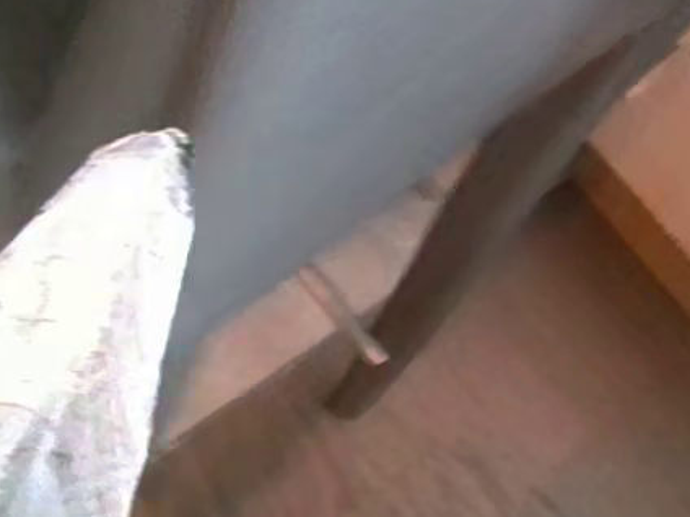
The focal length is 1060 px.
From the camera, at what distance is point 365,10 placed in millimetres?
192

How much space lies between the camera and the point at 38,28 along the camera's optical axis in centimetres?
28.6

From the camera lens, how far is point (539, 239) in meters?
1.138

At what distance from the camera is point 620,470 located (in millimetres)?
1022

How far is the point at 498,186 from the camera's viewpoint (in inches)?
23.84

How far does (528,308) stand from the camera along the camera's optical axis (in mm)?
1083

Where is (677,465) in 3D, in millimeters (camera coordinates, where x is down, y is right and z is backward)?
(208, 337, -1050)

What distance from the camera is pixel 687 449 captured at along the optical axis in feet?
3.502

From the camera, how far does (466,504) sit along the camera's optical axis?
94.1cm

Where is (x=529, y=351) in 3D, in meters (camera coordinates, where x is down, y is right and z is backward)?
(0.092, 0.188, -1.057)

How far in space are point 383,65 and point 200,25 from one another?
60 millimetres

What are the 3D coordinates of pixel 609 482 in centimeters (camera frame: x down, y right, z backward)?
(21.4, 25.6, -101.0)

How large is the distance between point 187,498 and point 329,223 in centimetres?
60.0

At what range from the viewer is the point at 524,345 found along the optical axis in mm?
1056
